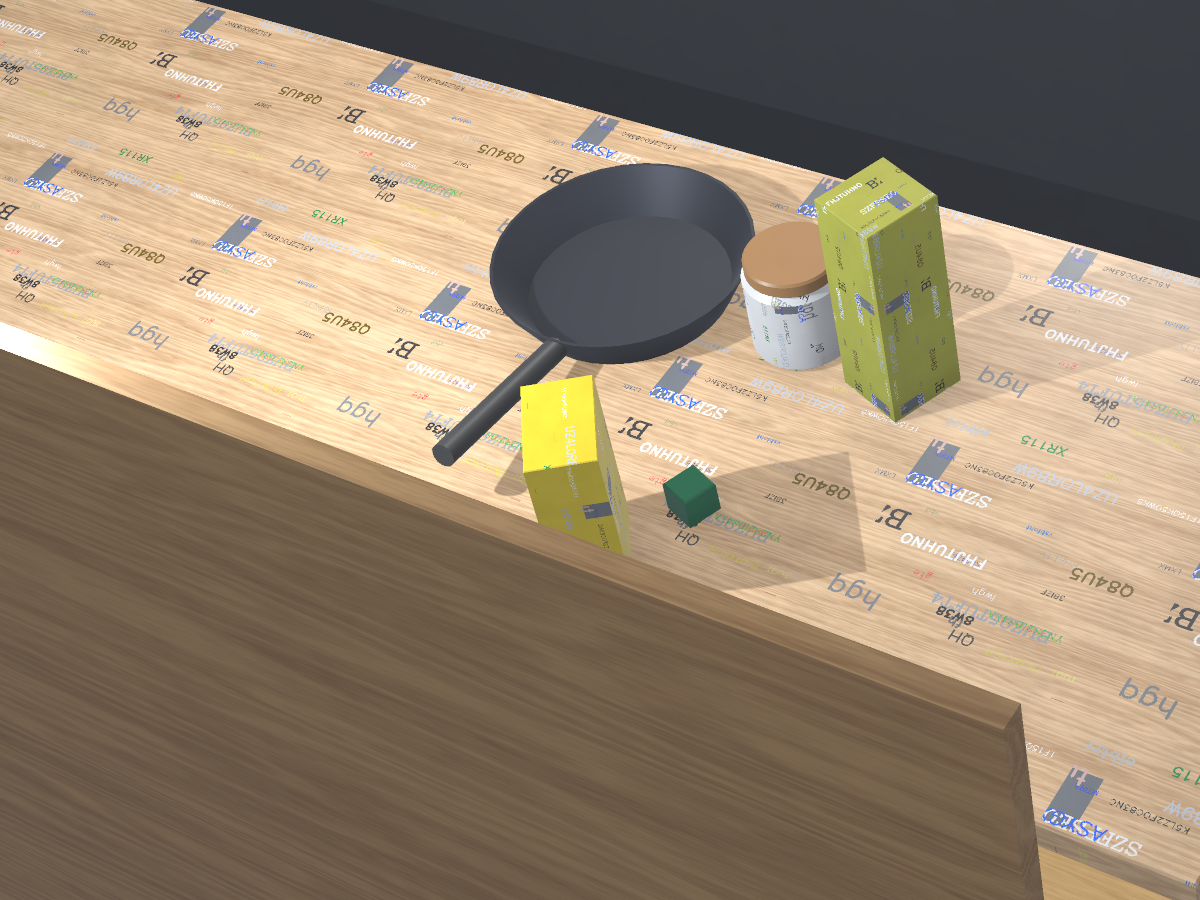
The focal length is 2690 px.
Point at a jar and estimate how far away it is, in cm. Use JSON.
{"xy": [789, 297], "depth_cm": 224.2}
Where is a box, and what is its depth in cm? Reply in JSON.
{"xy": [889, 288], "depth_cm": 214.2}
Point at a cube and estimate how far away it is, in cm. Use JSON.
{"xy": [691, 496], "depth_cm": 218.3}
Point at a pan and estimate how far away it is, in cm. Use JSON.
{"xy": [611, 274], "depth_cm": 242.9}
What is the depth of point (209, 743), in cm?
209.1
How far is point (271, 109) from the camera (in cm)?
270.2
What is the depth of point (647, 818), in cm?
174.9
